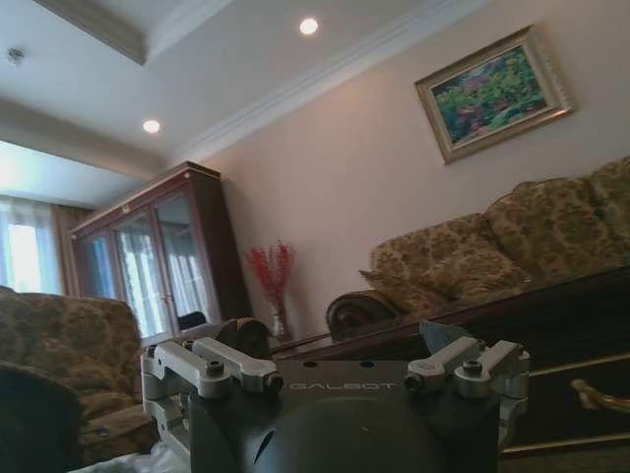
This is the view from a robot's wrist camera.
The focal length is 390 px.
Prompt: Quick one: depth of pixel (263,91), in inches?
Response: About 125.5 inches.

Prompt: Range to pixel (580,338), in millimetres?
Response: About 491 millimetres.

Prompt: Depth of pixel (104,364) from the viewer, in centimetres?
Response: About 156.8 centimetres.

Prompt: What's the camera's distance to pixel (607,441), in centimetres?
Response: About 47.7 centimetres.

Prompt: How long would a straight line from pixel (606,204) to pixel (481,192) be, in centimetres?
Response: About 68.8 centimetres.

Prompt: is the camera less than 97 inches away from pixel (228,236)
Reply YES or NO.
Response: NO.

